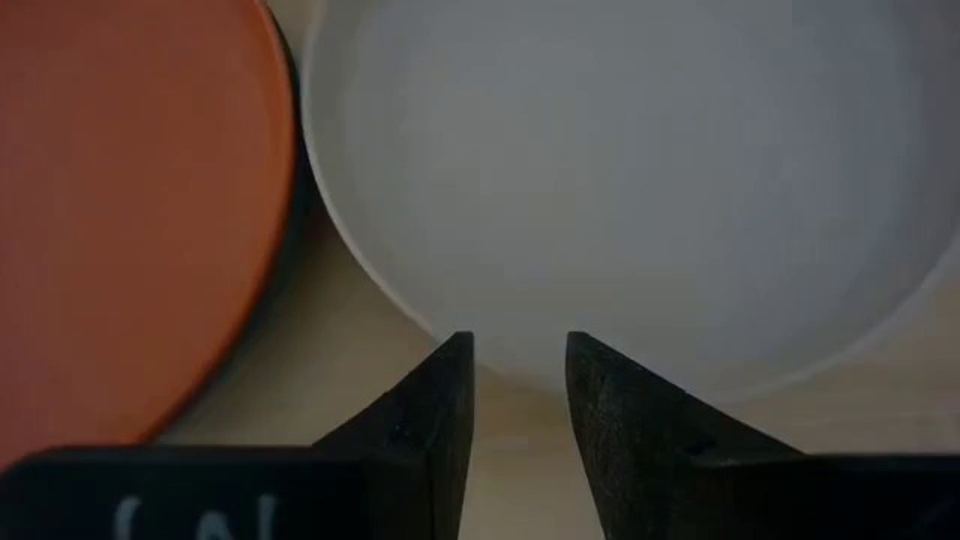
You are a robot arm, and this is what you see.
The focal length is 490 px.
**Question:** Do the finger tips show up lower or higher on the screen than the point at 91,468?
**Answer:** higher

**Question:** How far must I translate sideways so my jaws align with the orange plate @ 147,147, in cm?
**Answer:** left 12.2

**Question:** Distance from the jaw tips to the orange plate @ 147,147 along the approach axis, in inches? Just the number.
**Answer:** 2.7

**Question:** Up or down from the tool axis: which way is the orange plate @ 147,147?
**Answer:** up

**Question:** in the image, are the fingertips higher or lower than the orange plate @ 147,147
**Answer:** lower

